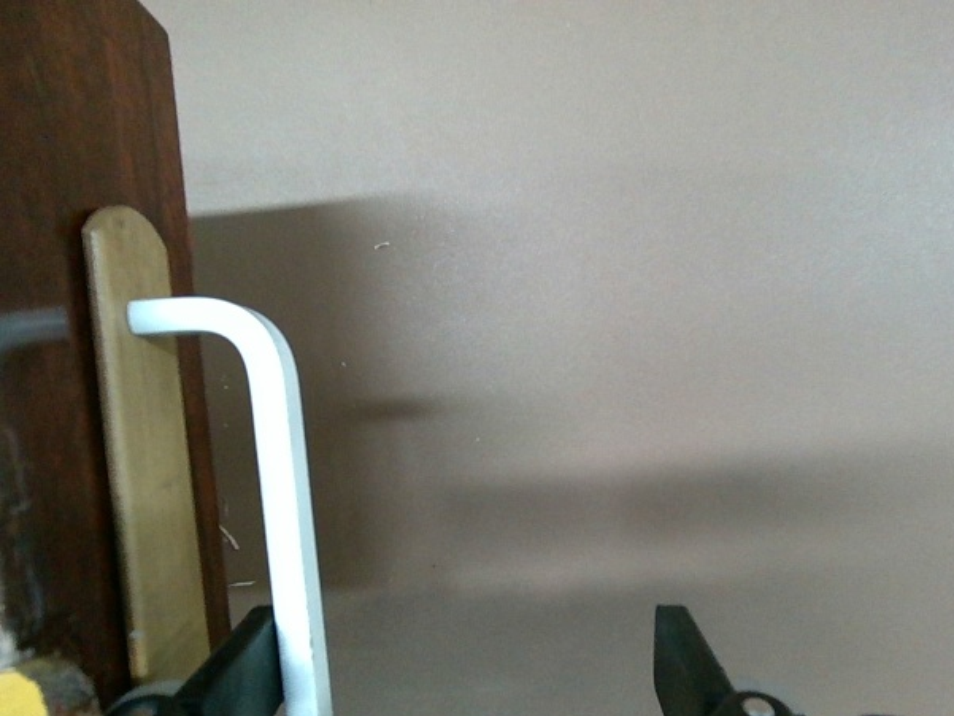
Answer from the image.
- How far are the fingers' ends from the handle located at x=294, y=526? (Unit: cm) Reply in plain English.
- Looks like 5.6 cm.
